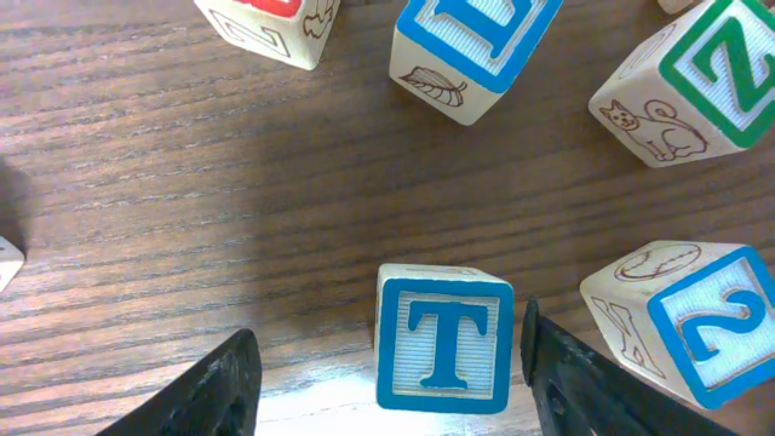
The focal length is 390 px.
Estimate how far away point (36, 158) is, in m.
0.115
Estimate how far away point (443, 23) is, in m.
0.089
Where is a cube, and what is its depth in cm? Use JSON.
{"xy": [445, 304], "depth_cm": 8.7}
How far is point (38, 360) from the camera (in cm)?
11.3
